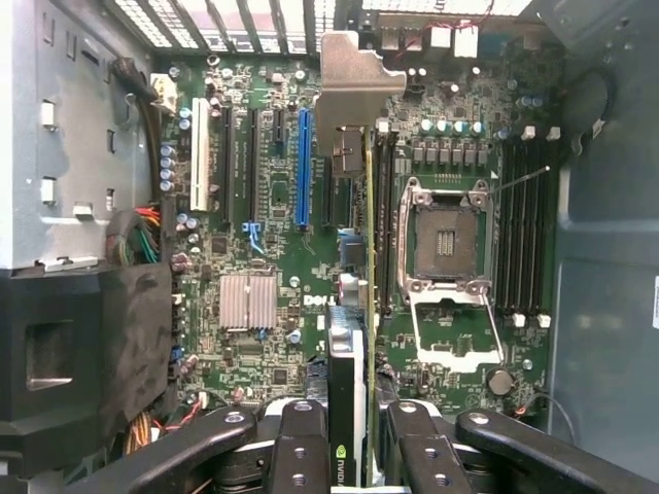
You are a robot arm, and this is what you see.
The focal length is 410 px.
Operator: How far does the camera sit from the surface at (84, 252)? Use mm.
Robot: 237 millimeters
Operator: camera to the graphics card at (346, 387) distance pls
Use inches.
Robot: 4.8 inches
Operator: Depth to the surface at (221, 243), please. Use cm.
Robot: 32.6 centimeters
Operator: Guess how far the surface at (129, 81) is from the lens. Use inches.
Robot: 10.2 inches
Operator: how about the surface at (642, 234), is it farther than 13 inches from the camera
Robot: no
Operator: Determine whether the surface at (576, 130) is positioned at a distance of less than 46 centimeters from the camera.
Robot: yes
